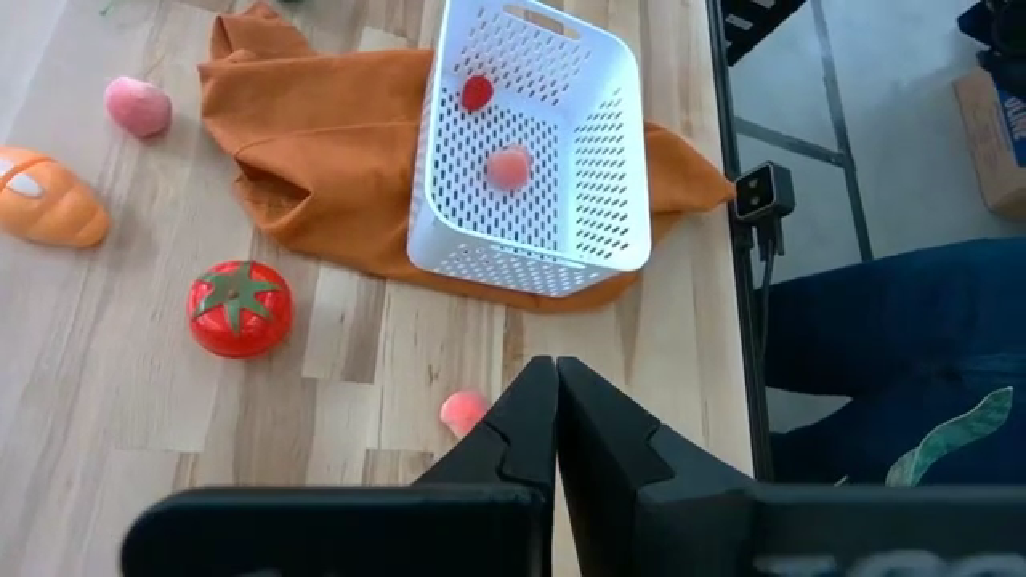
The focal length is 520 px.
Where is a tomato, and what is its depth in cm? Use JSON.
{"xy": [241, 295], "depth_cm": 27.5}
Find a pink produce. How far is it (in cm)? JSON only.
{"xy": [137, 103], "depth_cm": 30.4}
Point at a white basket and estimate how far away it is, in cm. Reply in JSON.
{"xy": [568, 79], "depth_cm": 42.1}
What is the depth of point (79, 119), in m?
0.31
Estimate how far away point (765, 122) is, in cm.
203.6
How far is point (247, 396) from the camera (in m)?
0.31
